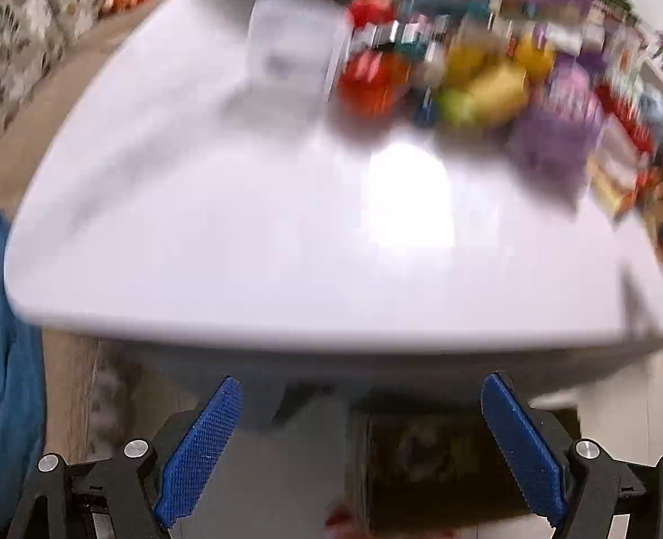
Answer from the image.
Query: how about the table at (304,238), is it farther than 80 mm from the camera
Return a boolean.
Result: true
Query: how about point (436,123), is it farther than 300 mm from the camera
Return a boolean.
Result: false
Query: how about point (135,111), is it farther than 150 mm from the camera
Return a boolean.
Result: true
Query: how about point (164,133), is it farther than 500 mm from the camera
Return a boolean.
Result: false
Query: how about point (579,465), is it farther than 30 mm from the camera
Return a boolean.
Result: true
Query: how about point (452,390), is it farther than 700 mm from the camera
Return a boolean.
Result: false
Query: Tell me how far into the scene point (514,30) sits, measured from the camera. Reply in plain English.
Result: Around 178 mm.
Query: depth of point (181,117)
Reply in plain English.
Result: 215 mm from the camera.
